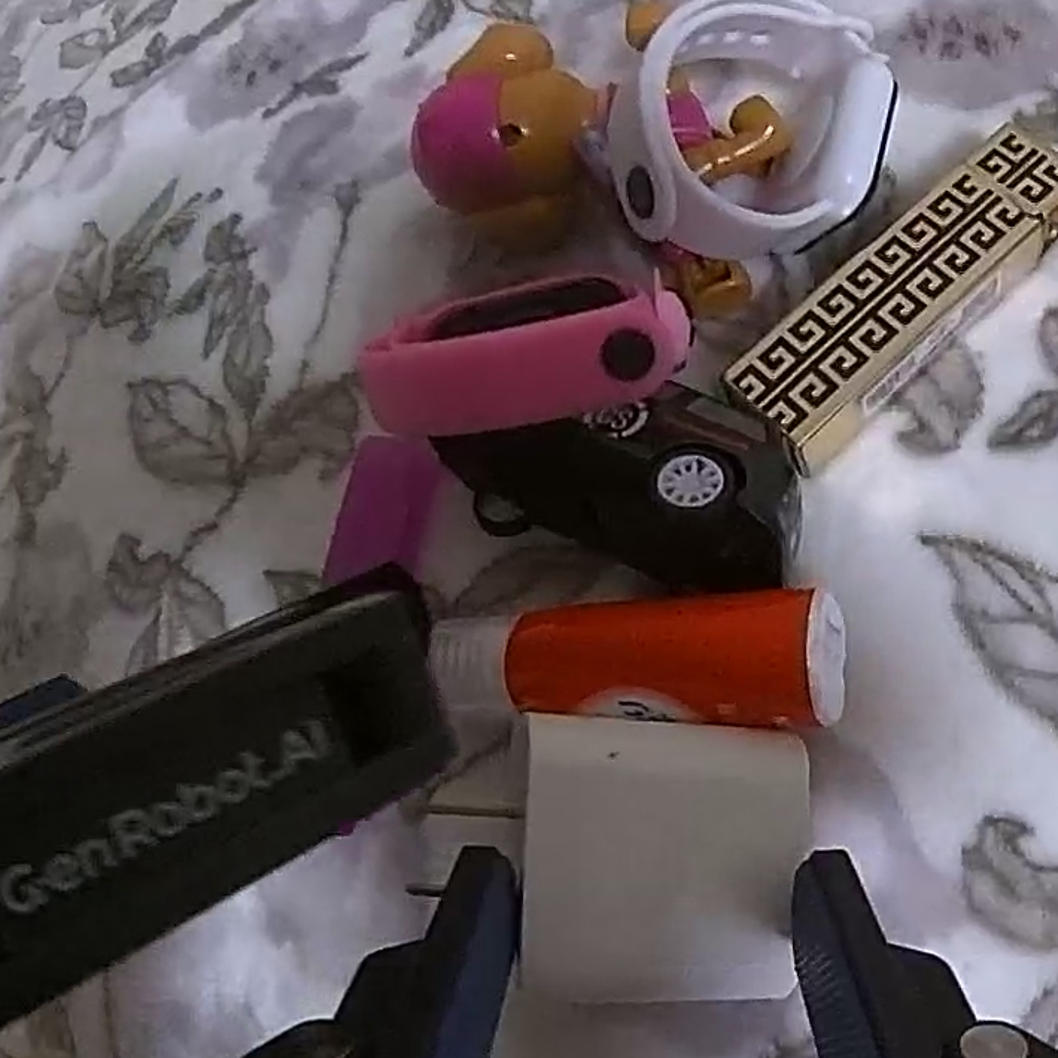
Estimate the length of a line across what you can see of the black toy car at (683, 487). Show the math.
Actual size ≈ 5.2 cm
Endpoints: (494, 431), (798, 521)
Size in the image = √((798 − 494)² + (521 − 431)²) = 317 px
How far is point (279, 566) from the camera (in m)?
0.193
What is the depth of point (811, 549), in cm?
15.9
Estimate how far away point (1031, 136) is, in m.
0.158
